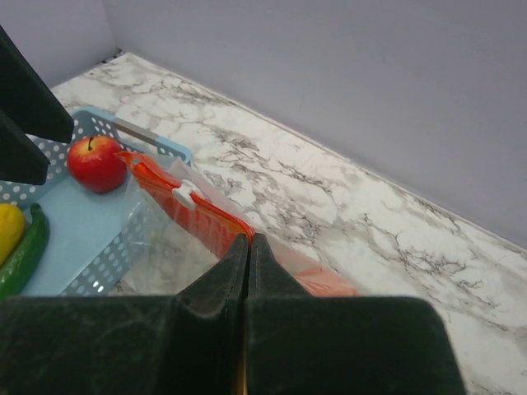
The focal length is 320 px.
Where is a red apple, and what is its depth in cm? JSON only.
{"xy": [94, 164], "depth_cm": 44.5}
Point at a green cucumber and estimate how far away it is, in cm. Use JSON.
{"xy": [17, 271], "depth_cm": 38.0}
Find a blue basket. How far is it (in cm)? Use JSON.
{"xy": [77, 225], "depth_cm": 45.0}
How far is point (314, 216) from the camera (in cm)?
47.8
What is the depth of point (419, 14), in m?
0.367
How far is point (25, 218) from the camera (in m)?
0.415
